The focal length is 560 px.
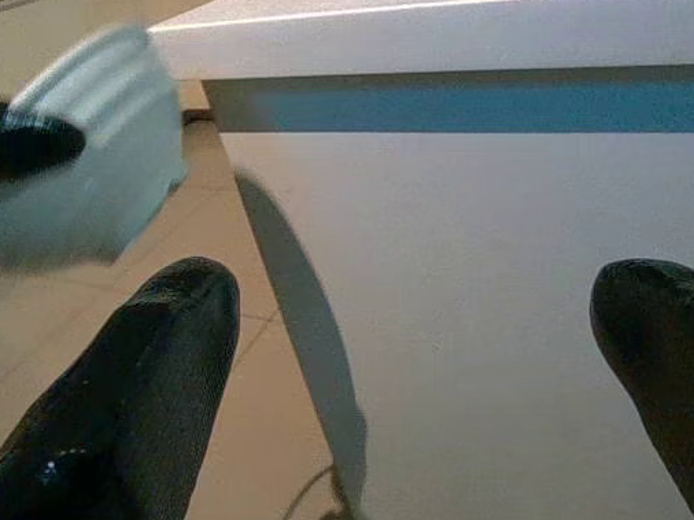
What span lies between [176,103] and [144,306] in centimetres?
25.8

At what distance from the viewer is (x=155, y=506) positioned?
7.0cm

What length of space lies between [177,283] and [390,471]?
1.760 ft

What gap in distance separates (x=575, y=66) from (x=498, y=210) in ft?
0.335

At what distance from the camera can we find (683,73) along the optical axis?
0.242 meters

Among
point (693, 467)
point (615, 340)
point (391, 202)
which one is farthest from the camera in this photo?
point (391, 202)

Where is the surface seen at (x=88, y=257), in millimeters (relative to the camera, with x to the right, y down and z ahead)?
(-131, -2, 286)

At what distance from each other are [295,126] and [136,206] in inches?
4.67

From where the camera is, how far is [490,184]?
1.058 ft

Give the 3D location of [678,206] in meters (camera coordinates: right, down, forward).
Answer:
(0.174, -0.028, 0.280)

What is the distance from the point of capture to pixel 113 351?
0.233 feet

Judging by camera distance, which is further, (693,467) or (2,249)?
(2,249)

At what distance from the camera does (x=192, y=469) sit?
3.30 inches

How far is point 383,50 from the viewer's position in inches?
11.30

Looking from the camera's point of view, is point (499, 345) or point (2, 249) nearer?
point (2, 249)

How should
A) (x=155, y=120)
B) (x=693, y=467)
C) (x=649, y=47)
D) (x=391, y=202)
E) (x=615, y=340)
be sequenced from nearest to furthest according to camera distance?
(x=693, y=467) < (x=615, y=340) < (x=649, y=47) < (x=155, y=120) < (x=391, y=202)

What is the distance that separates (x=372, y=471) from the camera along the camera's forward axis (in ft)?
1.946

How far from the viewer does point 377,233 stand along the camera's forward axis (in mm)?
386

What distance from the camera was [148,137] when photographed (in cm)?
28.9

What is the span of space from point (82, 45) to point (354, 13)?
0.131 metres

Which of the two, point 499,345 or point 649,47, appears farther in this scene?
point 499,345

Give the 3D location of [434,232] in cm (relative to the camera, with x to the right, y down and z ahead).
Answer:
(5.7, -1.9, 36.2)

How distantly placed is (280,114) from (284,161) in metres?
0.035
